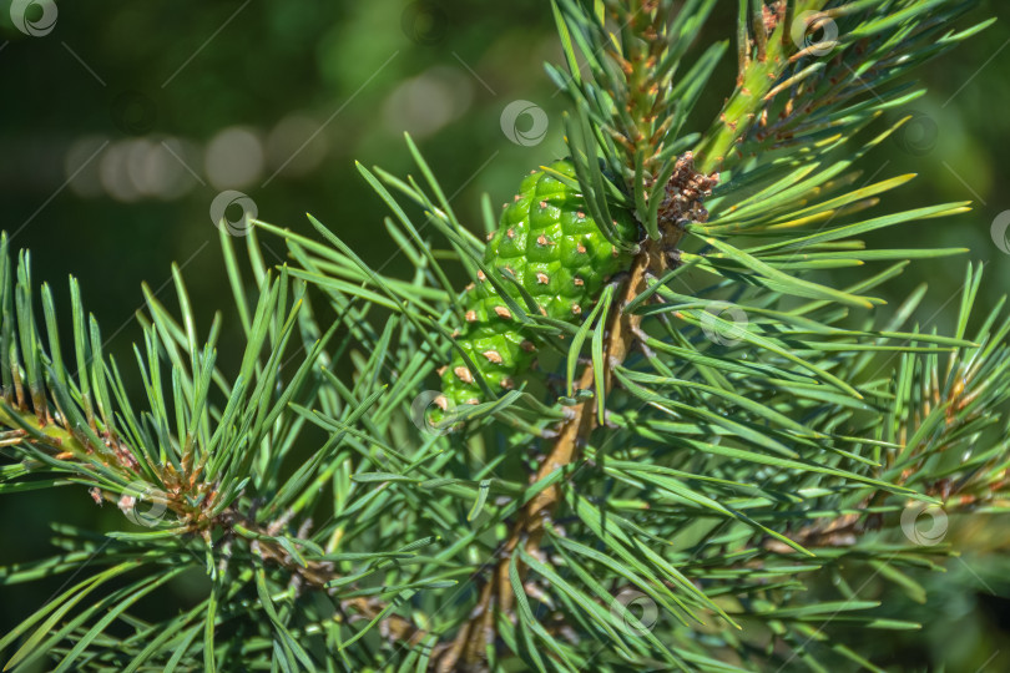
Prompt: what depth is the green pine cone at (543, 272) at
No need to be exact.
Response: Approx. 20 centimeters.

